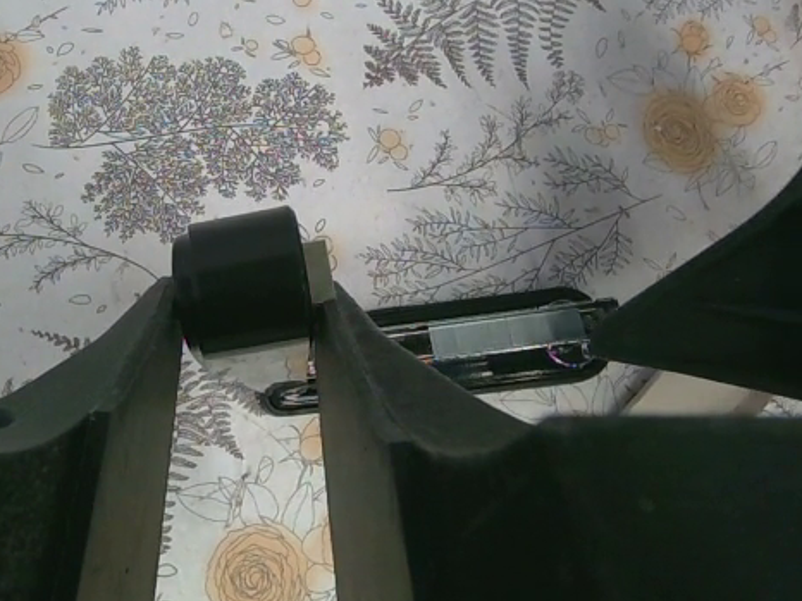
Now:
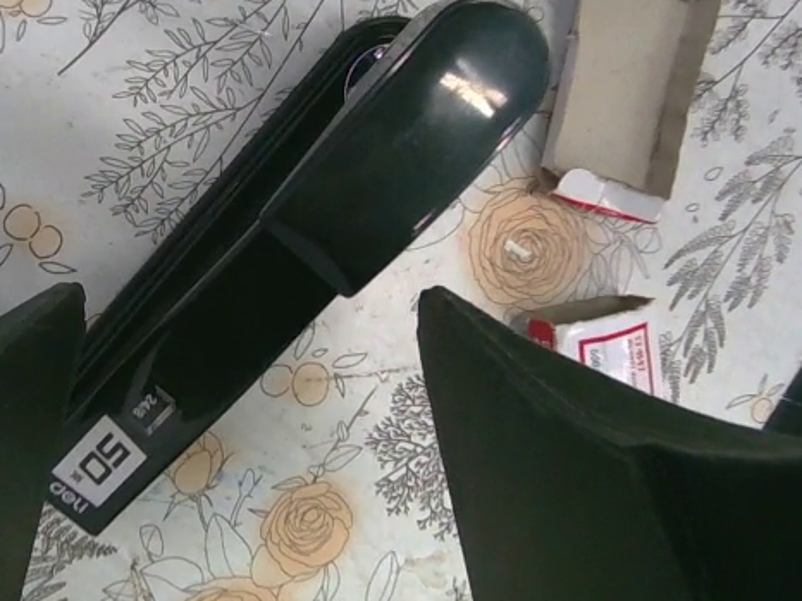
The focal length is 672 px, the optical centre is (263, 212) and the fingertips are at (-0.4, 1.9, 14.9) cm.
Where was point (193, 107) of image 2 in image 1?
[441, 251]
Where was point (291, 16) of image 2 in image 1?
[517, 243]
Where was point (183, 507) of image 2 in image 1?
[295, 463]
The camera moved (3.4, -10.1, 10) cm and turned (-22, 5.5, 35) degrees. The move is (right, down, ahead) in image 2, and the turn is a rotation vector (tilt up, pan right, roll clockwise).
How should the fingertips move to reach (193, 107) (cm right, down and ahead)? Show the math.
Same point in image 1: (441, 251)
Lens distortion: small
Without the rotation = (441, 251) rotated by (22, -5.5, -35) degrees = (297, -97)
Shift in y = -97 - 107 = -204 px
Pixels from centre = -97 - 212 = -309 px
Depth = (focal length * move down - pixels from centre * move ahead) / shift = (672 * (-10.1) - (-309) * 10) / (-204) = (-6787.2 - (-3090)) / (-204) = -3697.2 / (-204) = 18.1 cm
Right of the camera = (x - centre x) * depth / focal length = (193 - 263) * 18.1 / 672 = -1.9 cm
Down from the camera = (y - centre y) * depth / focal length = (107 - 212) * 18.1 / 672 = -2.8 cm
Offset = (right, down, depth) - fingertips = (-1.9, -2.8, 18.1) - (-0.4, 1.9, 14.9) = (-1.5, -4.7, 3.2) cm
If I closed now, would that point be between the fingertips? no
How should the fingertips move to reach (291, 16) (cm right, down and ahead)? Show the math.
Same point in image 1: (517, 243)
Lens distortion: small
Without the rotation = (517, 243) rotated by (22, -5.5, -35) degrees = (359, -152)
Shift in y = -152 - 16 = -168 px
Pixels from centre = -152 - 212 = -364 px
Depth = (focal length * move down - pixels from centre * move ahead) / shift = (672 * (-10.1) - (-364) * 10) / (-168) = (-6787.2 - (-3640)) / (-168) = -3147.2 / (-168) = 18.7 cm
Right of the camera = (x - centre x) * depth / focal length = (291 - 263) * 18.7 / 672 = 0.8 cm
Down from the camera = (y - centre y) * depth / focal length = (16 - 212) * 18.7 / 672 = -5.5 cm
Offset = (right, down, depth) - fingertips = (0.8, -5.5, 18.7) - (-0.4, 1.9, 14.9) = (1.2, -7.4, 3.8) cm
If I closed now, would that point be between the fingertips? no
